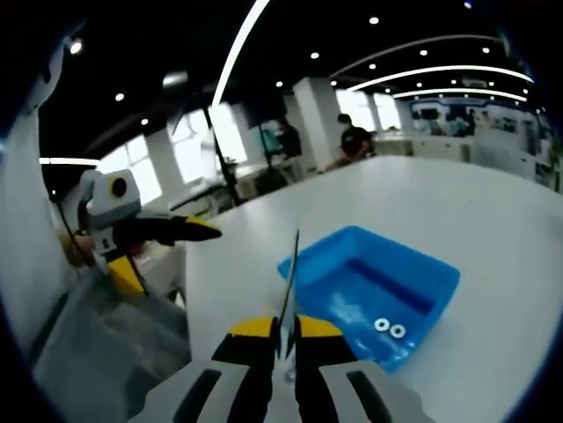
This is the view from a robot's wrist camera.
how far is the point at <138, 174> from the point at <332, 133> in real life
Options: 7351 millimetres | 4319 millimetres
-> 4319 millimetres
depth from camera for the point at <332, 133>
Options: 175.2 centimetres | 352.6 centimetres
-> 352.6 centimetres
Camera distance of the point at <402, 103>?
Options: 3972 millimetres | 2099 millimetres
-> 3972 millimetres
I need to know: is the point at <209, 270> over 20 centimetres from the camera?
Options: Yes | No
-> Yes
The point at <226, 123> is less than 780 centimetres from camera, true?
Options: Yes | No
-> Yes
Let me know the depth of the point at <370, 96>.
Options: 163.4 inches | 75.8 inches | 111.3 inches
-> 163.4 inches
